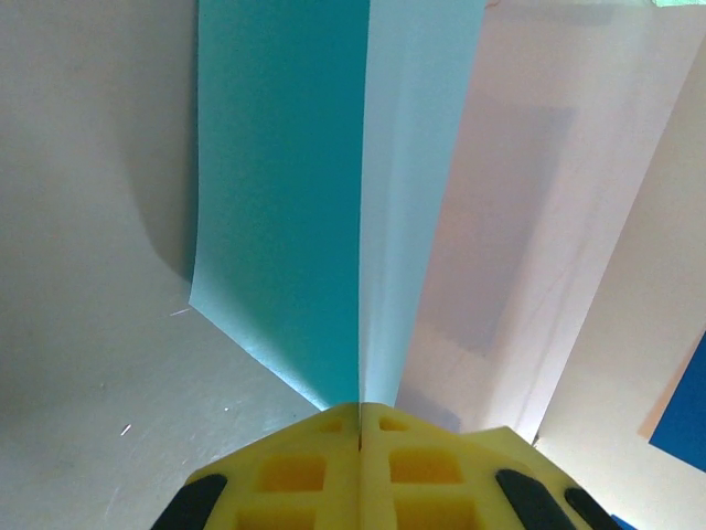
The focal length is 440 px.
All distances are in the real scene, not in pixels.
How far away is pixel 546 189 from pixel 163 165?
230 millimetres

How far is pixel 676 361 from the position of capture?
0.559 metres

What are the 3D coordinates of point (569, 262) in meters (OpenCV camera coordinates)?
(0.188, -0.002, 0.376)

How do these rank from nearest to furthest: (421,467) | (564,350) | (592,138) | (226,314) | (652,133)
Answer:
(421,467)
(226,314)
(592,138)
(652,133)
(564,350)

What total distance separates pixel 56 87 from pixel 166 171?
0.021m

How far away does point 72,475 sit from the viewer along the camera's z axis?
87 mm

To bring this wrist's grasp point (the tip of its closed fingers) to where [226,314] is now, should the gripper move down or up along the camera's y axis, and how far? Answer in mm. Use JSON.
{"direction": "up", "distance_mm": 23}

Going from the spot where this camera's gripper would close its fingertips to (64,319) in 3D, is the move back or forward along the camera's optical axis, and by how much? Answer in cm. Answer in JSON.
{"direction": "back", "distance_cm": 1.8}

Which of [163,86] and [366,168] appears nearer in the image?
[163,86]

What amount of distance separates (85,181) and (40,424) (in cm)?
4.6

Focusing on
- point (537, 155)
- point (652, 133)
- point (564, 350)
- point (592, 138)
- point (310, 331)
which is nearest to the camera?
point (310, 331)

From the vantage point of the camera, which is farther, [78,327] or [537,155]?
[537,155]

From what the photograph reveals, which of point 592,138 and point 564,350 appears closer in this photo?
point 592,138

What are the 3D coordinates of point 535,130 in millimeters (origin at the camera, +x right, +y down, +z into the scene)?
(88, -64, 208)

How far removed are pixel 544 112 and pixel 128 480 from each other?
0.715 ft

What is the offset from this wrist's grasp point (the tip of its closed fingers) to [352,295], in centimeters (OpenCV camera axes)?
(-0.2, -2.5, 4.5)

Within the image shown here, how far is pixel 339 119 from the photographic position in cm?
10.5

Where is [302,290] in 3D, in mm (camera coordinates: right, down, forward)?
(-14, 7, 118)

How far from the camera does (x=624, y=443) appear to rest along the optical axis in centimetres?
60.3

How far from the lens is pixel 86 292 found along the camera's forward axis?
0.076 metres

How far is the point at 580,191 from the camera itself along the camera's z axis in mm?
316

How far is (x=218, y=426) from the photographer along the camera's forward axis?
0.377 ft

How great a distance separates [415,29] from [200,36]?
6.3cm

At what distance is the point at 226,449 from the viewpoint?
12.1 centimetres

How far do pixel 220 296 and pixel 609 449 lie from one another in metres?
0.702

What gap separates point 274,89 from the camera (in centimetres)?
8.9

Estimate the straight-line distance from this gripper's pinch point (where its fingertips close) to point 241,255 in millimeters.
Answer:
46
